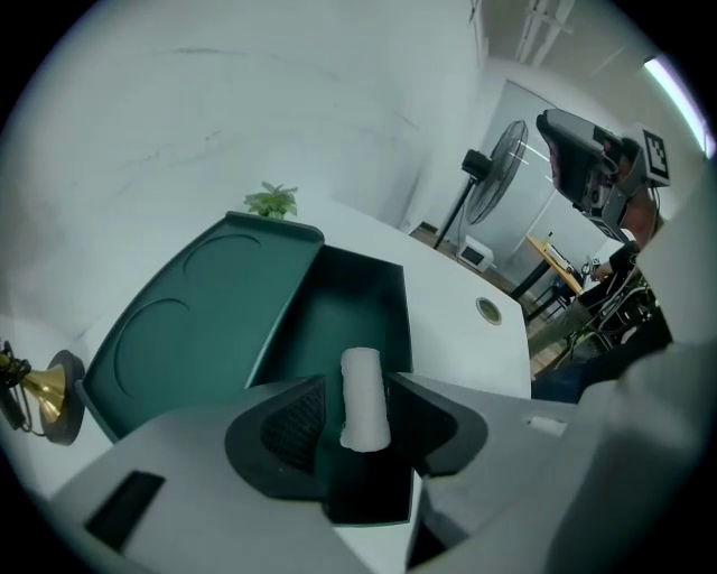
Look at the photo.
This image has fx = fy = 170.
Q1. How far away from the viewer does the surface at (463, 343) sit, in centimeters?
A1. about 22.3 centimeters

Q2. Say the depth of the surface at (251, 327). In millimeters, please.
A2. about 107 millimeters

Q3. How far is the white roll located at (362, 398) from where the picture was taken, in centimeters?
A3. about 12.0 centimeters

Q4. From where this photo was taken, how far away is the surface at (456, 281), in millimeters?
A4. about 320 millimeters

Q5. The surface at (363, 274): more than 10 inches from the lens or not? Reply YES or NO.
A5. NO

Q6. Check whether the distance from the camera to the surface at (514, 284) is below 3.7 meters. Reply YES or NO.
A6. YES

